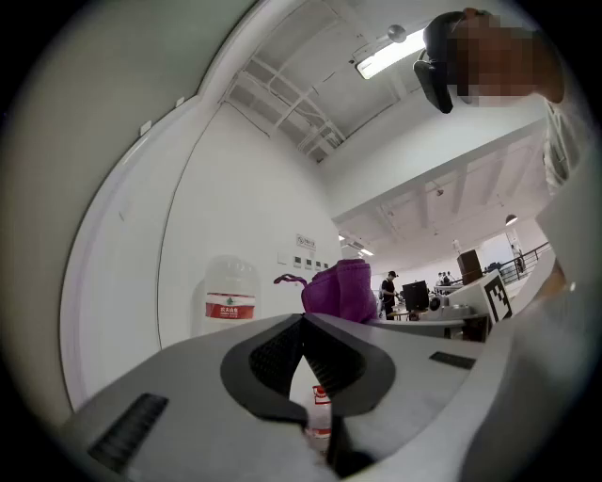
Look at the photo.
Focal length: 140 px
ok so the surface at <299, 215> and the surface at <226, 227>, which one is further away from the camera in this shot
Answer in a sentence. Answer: As for the surface at <299, 215> and the surface at <226, 227>, the farther away is the surface at <299, 215>.
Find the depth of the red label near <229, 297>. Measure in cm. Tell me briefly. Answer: The depth of the red label near <229, 297> is 50.5 centimetres.
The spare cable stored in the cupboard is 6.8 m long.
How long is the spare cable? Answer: 6.8 m
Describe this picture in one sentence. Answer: A fisheye view past a dark gripper shows a clear bottle and a purple fabric item near a white wall, with people and equipment in a large indoor space behind.
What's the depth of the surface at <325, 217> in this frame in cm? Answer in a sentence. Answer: The range from the camera to the surface at <325, 217> is 179.2 centimetres.
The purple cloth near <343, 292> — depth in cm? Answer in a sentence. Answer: The camera is separated from the purple cloth near <343, 292> by 12.2 centimetres.
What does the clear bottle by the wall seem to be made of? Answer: It seems to be made of plastic.
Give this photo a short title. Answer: Gripper's view of an indoor workspace
